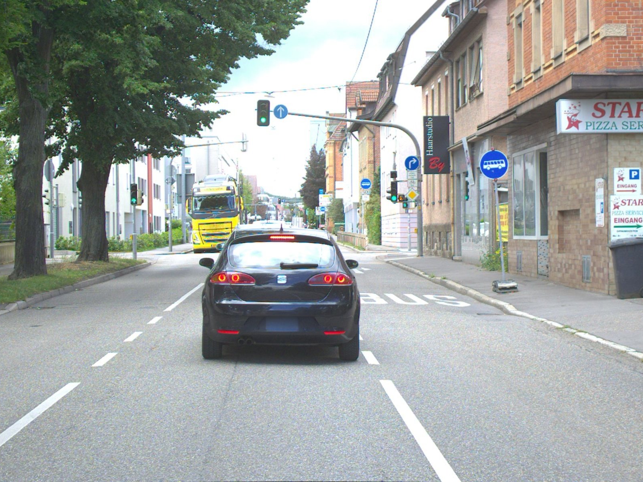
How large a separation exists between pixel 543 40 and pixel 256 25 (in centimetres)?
1165

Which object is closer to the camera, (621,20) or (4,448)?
(4,448)

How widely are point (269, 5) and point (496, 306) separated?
62.2 ft

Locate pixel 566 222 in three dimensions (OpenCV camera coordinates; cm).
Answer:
(534, -40, 3012)

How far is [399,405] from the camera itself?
1159 cm

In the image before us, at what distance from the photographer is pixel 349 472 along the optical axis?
27.4 ft

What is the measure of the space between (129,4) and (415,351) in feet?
67.9

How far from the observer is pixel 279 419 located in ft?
34.5

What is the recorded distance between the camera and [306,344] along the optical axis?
14.3m

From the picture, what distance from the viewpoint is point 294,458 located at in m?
8.75

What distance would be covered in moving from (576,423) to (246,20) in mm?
31866

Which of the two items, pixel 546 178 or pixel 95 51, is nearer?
pixel 546 178

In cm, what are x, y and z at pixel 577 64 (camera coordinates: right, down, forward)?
(535, -368, 2888)

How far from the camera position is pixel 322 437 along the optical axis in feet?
31.9

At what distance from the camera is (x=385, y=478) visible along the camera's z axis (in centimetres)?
822

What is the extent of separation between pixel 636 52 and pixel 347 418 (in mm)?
16383

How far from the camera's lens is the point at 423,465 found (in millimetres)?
8762

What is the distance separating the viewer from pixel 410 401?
12.0 meters

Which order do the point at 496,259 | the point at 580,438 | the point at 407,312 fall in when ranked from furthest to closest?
1. the point at 496,259
2. the point at 407,312
3. the point at 580,438

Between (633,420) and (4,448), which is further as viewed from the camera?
(633,420)

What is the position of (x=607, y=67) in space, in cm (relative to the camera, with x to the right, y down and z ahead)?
(544, -328, 2629)

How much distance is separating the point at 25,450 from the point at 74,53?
30867 millimetres

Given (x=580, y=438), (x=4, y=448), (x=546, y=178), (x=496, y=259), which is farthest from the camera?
(x=496, y=259)
